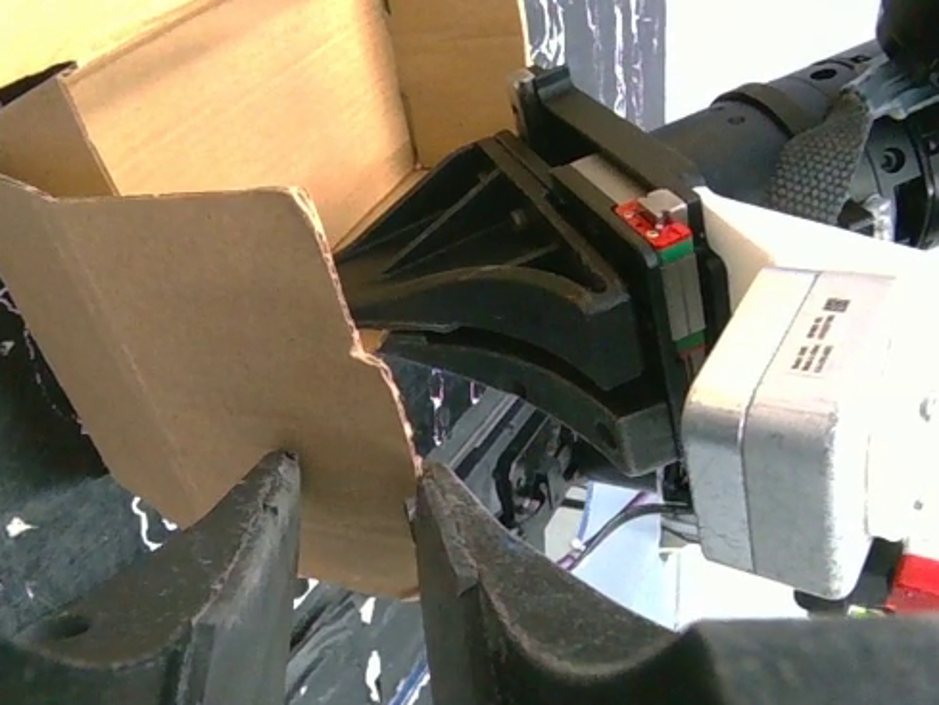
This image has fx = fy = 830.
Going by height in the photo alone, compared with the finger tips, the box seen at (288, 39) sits higher.
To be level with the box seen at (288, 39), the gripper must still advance 0.16 m.
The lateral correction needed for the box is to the left.
